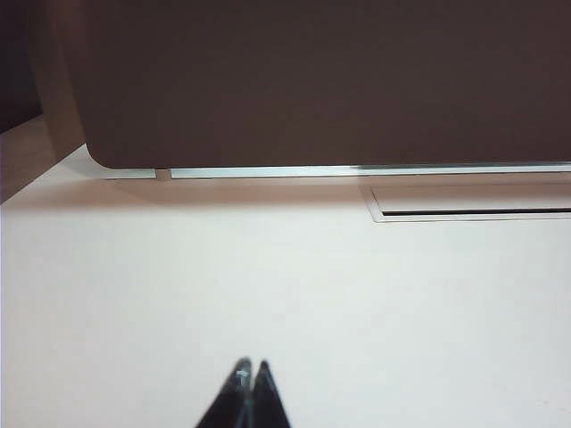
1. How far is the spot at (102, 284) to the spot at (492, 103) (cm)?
52.8
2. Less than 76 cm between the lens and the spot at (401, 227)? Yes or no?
Yes
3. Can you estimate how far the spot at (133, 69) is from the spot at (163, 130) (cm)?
8.6
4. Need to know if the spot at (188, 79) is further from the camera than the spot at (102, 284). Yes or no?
Yes
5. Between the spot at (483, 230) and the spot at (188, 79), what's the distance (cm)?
41.3
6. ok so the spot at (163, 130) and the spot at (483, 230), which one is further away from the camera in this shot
spot at (163, 130)
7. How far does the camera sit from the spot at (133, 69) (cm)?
52.3
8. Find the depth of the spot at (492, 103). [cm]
55.2
